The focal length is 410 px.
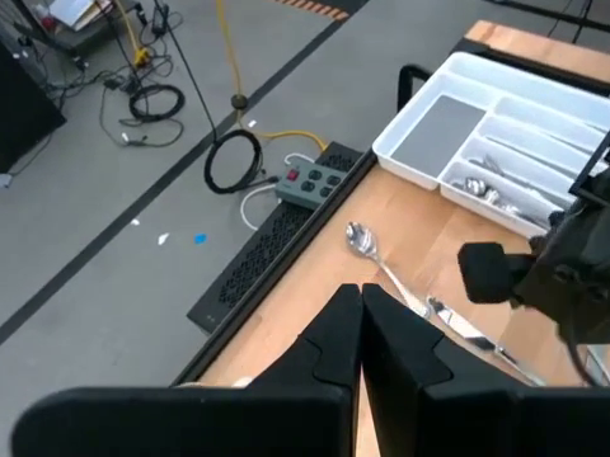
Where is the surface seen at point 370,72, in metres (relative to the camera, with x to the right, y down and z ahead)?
(0.342, -0.809, 2.124)

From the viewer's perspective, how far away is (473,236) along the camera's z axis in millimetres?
613

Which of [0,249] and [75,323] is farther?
[0,249]

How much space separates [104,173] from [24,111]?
0.545 meters

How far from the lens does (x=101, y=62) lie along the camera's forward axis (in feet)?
8.291

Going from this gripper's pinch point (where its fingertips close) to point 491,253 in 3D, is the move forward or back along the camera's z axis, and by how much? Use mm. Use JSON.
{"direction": "forward", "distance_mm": 287}

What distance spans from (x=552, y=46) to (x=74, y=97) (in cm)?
244.6

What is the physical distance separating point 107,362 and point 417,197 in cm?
134.3

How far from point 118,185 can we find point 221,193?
1.876 feet

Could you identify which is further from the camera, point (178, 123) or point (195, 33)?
point (195, 33)

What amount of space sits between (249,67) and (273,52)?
0.171m

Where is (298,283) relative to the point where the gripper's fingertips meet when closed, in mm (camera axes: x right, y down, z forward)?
(-25, 62, 506)

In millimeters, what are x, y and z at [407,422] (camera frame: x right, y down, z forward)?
(18, 34, 70)

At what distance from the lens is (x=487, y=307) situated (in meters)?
0.553

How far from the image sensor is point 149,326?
155.7 cm

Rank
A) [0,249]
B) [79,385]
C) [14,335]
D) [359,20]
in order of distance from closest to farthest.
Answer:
[79,385] → [14,335] → [0,249] → [359,20]

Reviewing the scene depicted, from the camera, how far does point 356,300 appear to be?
91mm

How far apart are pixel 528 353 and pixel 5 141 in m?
2.449

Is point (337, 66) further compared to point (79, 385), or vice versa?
point (337, 66)

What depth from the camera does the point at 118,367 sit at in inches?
58.70

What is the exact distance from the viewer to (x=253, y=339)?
57.9 centimetres

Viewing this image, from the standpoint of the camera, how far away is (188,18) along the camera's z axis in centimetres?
267.4

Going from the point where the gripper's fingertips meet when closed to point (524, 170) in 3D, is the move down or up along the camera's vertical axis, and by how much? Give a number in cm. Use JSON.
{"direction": "up", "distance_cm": 11.2}

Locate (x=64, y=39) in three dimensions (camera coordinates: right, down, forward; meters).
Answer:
(-1.415, -1.112, 2.487)

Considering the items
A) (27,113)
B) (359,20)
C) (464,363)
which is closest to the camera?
(464,363)

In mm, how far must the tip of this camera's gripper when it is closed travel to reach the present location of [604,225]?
239

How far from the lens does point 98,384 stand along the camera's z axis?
1.471 m
